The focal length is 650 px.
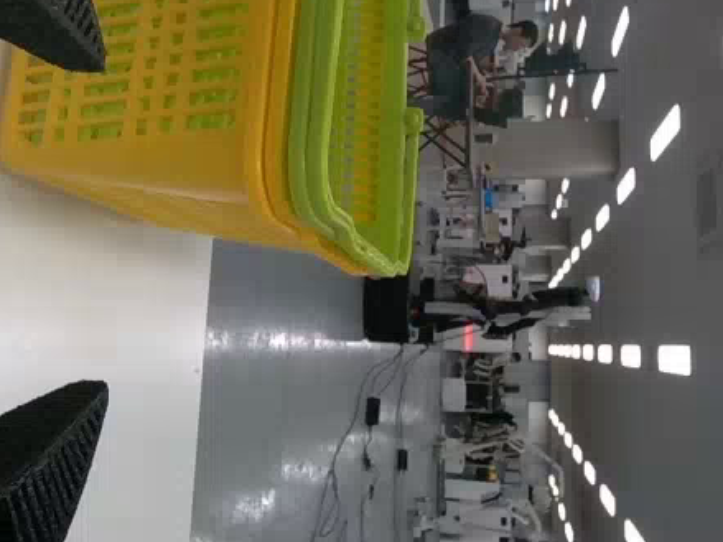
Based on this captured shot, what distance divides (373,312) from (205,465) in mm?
2376

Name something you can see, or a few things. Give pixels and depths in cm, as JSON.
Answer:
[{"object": "yellow basket", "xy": [139, 130], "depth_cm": 33.8}]

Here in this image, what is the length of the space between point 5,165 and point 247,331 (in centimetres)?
225.2

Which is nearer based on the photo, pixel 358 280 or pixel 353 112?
pixel 353 112

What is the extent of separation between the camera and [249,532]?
2675mm

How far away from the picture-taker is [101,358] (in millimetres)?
500

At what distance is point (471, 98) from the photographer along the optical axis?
15.148 feet

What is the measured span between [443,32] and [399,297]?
6.622 feet

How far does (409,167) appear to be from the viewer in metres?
0.542

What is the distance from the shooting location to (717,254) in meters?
5.090

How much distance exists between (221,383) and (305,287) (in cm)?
102.3

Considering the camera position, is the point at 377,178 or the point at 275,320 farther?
the point at 275,320

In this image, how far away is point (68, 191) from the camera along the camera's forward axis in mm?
449

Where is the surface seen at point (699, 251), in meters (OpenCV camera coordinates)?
(2.870, -0.171, 5.494)

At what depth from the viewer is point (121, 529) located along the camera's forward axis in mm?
537

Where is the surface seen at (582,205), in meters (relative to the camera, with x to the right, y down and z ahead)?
(2.910, -0.877, 8.519)

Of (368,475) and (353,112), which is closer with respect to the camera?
(353,112)

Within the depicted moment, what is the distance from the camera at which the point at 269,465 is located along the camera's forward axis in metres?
2.865
